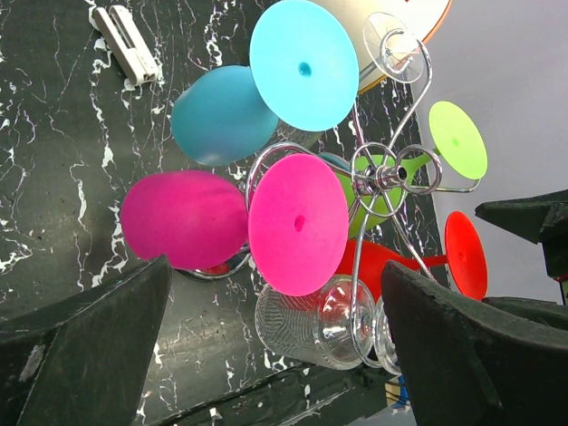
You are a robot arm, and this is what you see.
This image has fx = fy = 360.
> Work out how far the spot at [266, 382] is from the camera's viewpoint. Answer in a sentence.
It's 53.9 cm away.
> The spot at [191, 167] — depth? Answer in a sentence.
The spot at [191, 167] sits about 52.0 cm away.
> Give the depth of the spot at [239, 356] relative to the camera. Tell me briefly.
About 51.6 cm from the camera.
> Is the spot at [471, 323] located more distant from the camera compared to the spot at [27, 58]? Write 1 for yes and 0 for no.
0
